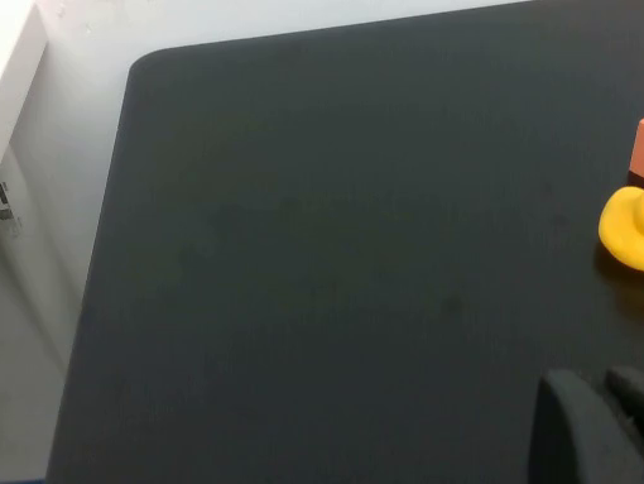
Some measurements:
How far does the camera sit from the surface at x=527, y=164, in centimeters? About 49.7 cm
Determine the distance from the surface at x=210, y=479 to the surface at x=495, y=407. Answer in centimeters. About 13.3 cm
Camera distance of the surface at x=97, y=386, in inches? About 15.2 in
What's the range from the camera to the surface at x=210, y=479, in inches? About 13.4 in
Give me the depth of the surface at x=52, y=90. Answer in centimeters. About 68.0 cm
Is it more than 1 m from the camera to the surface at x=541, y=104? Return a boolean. False
